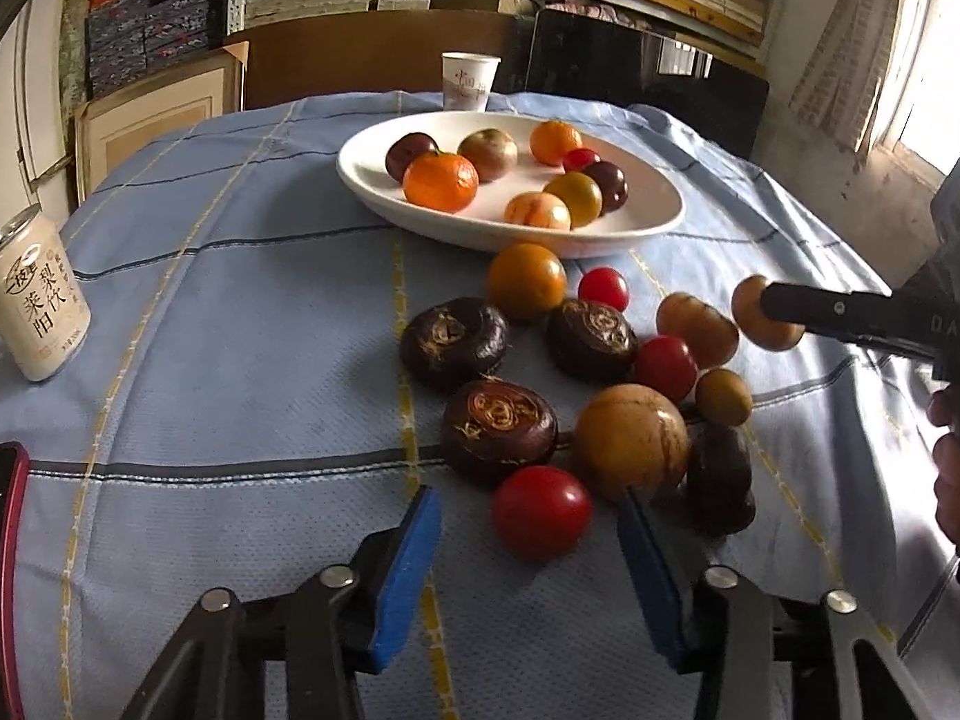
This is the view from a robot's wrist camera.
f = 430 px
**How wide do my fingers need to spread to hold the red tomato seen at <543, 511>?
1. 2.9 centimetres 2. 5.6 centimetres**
1

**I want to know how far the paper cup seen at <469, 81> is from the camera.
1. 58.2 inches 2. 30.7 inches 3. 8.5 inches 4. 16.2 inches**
4

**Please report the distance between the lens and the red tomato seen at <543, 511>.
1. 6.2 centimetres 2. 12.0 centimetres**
2

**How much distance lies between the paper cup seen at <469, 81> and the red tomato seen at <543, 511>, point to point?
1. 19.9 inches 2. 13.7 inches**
1

